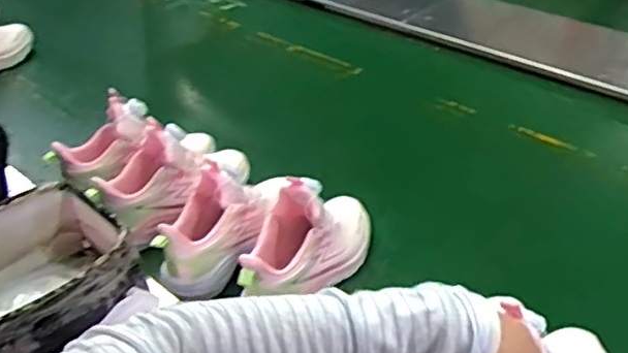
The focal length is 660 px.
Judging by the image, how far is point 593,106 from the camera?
3.573 feet

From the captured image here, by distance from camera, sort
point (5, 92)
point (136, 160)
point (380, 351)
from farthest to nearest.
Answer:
point (5, 92), point (136, 160), point (380, 351)

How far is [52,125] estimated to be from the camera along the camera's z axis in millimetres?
1180

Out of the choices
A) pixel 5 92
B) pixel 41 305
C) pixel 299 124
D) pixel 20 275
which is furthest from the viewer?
pixel 299 124

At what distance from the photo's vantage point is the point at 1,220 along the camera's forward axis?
0.731 m

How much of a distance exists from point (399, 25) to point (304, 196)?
782 mm

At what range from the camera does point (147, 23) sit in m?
1.493

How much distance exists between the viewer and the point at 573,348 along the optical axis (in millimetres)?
623

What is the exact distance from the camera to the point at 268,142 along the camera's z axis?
1.393 metres

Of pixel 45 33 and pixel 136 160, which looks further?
pixel 45 33

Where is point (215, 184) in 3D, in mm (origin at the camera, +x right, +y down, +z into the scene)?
(-117, 9, 782)

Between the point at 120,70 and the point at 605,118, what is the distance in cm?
91.2

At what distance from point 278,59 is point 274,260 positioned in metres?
0.706

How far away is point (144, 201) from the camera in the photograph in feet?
2.823

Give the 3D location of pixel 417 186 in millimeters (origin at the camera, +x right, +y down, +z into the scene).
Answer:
(152, 14, 957)

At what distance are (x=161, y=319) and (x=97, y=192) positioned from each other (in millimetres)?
469

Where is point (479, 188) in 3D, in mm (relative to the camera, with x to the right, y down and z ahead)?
(239, 17, 940)

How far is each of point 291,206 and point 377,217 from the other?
0.202 m

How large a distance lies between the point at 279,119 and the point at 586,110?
0.620 m

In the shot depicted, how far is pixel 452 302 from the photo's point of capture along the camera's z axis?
45.1cm

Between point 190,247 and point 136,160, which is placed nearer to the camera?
point 190,247

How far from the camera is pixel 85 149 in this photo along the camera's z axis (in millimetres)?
933
